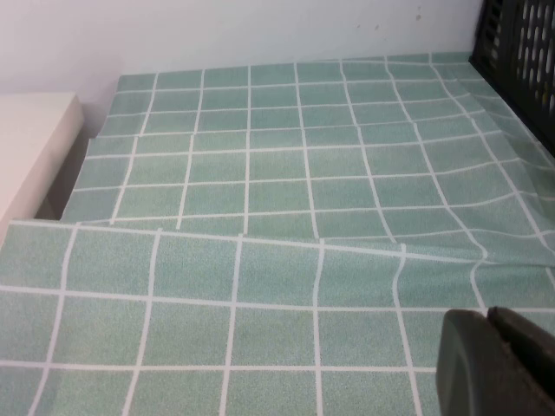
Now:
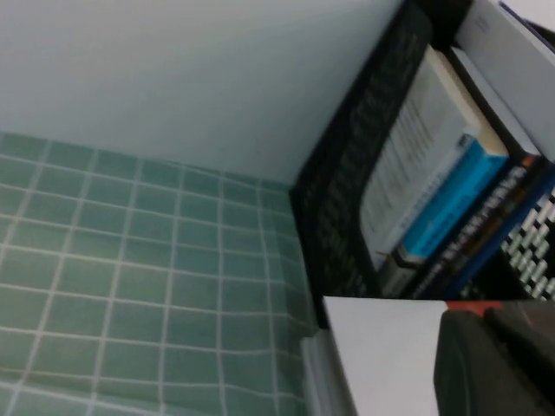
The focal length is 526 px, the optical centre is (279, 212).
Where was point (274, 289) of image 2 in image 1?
[492, 139]
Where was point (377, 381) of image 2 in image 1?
out of view
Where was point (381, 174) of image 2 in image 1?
out of view
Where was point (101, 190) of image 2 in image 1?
[267, 97]
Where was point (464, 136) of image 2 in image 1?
out of view
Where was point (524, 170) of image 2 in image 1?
out of view
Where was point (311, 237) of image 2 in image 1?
[516, 87]
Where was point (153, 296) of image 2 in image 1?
[351, 170]
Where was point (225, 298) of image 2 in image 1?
[434, 159]
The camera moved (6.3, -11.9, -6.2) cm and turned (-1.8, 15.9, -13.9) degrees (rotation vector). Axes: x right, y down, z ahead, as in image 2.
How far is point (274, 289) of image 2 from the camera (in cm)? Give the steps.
In image 1: (492, 139)
Lens distortion: small
Corrected for the turn = (492, 139) rotated by (1.8, -15.9, 13.9) degrees = (349, 161)
Shift in y = 161 − 289 = -128 px
Pixels from centre = 161 − 212 = -51 px
Depth = (focal length × move down − pixels from centre × move ahead) / shift = (526 × (-11.9) − (-51) × (-6.2)) / (-128) = (-6259.4 − 316.2) / (-128) = -6575.6 / (-128) = 51.4 cm
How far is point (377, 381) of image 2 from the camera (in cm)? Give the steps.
In image 1: out of view, so can't triangulate
Depth by eye ≈ 36.0 cm
